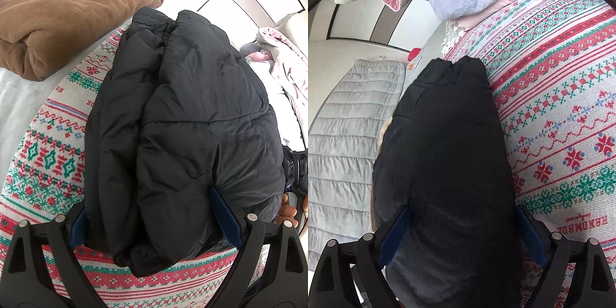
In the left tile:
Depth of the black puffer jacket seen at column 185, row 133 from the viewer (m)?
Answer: 0.09 meters
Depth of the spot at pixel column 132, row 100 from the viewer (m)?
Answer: 0.09 meters
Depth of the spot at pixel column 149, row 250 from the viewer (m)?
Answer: 0.07 meters
